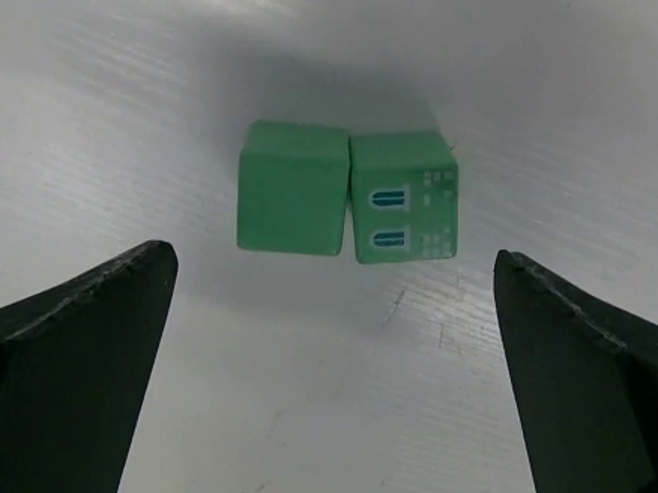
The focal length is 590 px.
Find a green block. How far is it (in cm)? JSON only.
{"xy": [296, 166], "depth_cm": 15.8}
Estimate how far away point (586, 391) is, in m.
0.09
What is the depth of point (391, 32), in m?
0.17
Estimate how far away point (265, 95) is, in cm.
17.9
